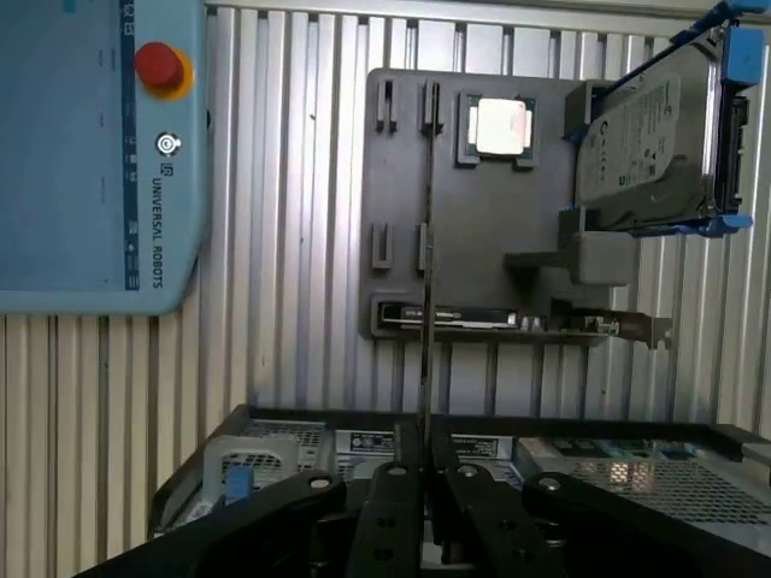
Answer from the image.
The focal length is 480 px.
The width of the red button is 0.03m.
